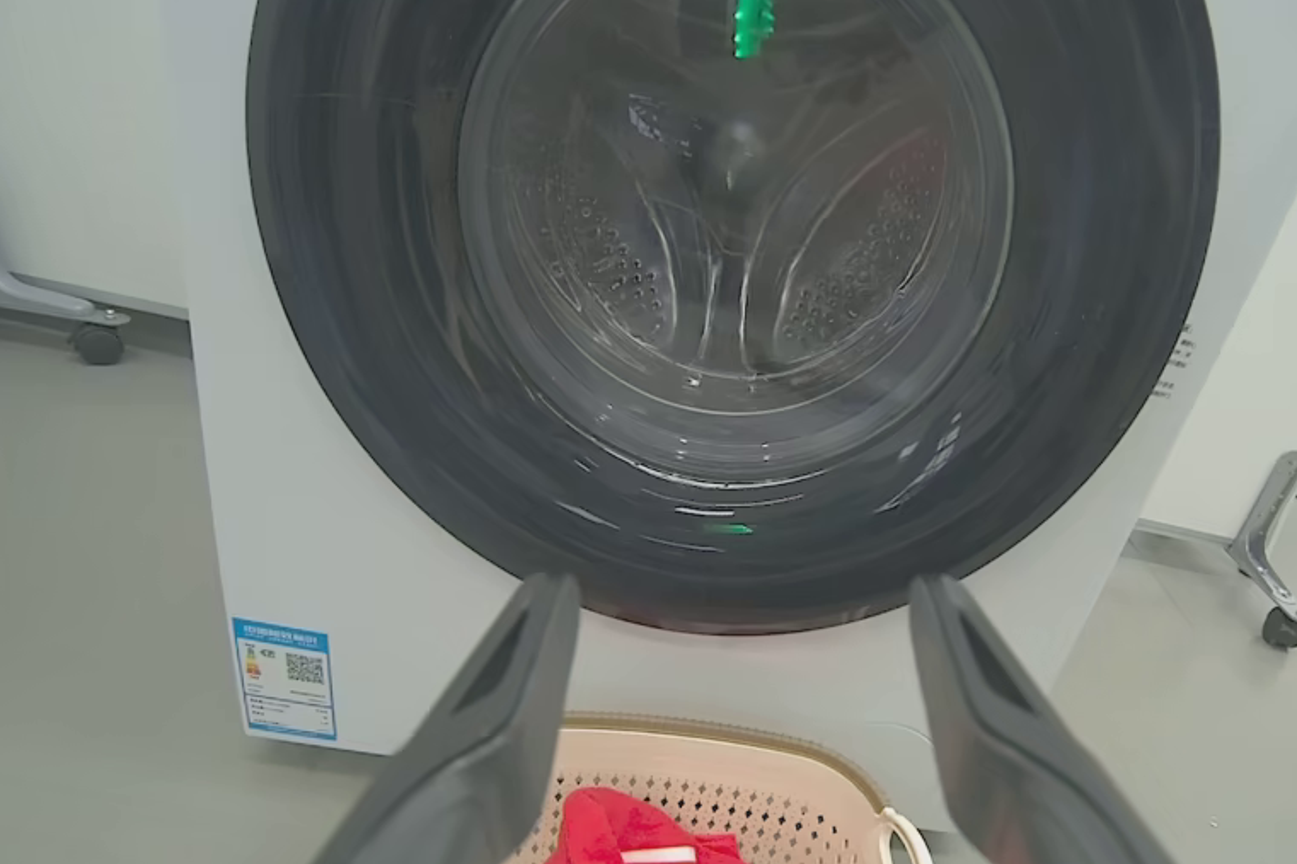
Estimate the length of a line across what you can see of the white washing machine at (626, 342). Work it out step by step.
Actual size ≈ 59.6 cm
Edge pixels: (195, 342), (1219, 342)
Apparent size = 1219 − 195 = 1024 px
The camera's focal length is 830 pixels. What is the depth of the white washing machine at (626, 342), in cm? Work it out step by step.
Distance = focal length × actual size ÷ apparent size = 830 × 59.6 ÷ 1024 = 48.3 cm
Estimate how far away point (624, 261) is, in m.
0.491
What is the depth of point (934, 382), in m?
0.486
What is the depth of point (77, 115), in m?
0.966
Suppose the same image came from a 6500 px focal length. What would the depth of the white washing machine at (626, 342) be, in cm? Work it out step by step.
Distance = focal length × actual size ÷ apparent size = 6500 × 59.6 ÷ 1024 = 378.3 cm
